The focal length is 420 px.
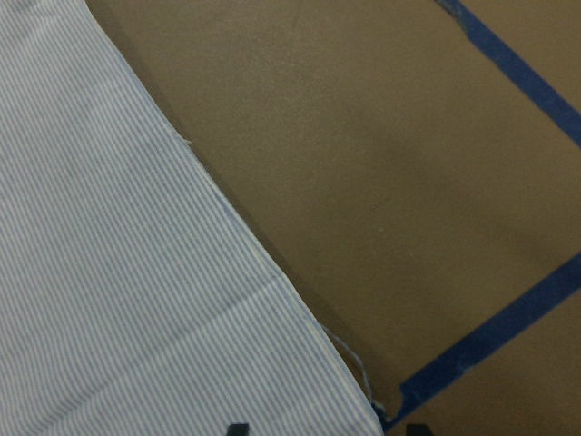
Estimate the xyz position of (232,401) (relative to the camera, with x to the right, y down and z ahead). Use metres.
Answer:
(-0.023, 0.072, 0.164)

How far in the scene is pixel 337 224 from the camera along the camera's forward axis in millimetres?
175

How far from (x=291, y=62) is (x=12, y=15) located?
169mm

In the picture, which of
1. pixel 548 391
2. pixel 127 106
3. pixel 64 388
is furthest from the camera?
pixel 127 106

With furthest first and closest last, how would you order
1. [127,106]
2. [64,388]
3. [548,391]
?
[127,106] > [64,388] > [548,391]

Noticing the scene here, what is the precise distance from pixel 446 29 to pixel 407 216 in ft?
0.289

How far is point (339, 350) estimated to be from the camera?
16.3cm

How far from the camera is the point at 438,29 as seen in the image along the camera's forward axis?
188mm

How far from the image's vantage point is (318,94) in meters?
0.192

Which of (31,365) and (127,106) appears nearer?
(31,365)

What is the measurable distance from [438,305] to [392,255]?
25 millimetres

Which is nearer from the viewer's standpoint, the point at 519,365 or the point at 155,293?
the point at 519,365

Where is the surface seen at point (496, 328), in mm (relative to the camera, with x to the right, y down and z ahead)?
(76, 41, 155)

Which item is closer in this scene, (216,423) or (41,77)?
(216,423)

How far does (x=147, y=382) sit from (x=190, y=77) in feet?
0.467

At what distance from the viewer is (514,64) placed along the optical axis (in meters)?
0.178

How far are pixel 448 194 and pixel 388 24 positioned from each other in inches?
3.37

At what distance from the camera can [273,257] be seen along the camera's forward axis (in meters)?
0.177

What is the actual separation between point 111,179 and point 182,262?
5.4 centimetres

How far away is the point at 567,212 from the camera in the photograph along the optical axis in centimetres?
16.0

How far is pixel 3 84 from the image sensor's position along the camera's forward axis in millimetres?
226

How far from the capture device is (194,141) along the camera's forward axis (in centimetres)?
20.0

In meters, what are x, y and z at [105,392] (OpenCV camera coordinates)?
(-0.077, 0.073, 0.173)
